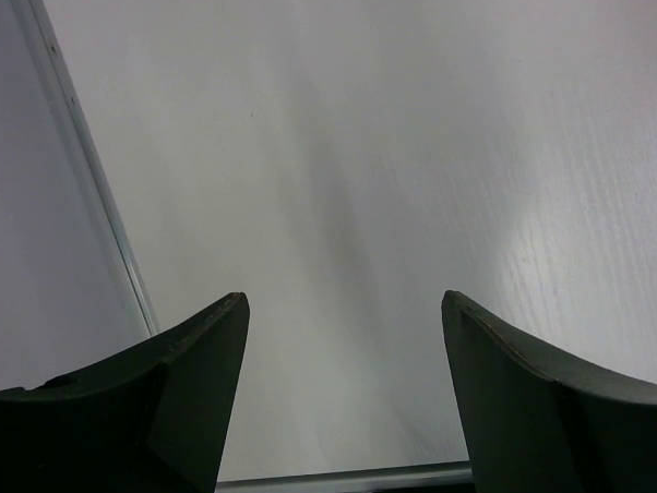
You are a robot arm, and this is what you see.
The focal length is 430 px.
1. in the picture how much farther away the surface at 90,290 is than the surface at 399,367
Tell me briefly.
Roughly 95 mm.
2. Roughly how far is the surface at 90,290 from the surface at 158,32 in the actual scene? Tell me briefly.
Close to 222 mm.
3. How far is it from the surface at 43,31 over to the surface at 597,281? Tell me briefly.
Close to 428 mm.
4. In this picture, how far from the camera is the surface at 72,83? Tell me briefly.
326 mm.
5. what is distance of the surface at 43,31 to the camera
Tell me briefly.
333 mm from the camera.
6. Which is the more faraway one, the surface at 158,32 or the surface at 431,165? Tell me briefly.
Farther: the surface at 158,32
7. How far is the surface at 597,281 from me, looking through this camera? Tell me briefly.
Roughly 232 mm from the viewpoint.
